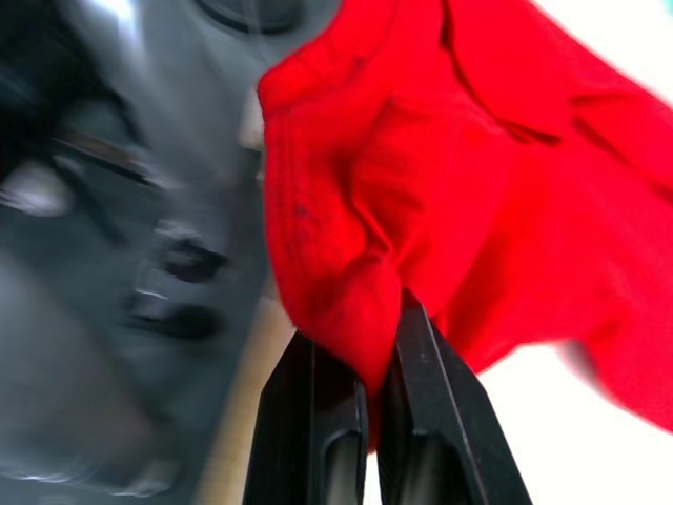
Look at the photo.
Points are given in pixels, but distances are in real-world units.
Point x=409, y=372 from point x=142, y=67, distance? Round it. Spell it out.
fifteen inches
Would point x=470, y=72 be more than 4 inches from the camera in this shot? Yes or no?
yes
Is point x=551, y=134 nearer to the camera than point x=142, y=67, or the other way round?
point x=551, y=134
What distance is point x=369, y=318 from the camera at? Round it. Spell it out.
three inches
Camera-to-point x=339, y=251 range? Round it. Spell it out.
three inches
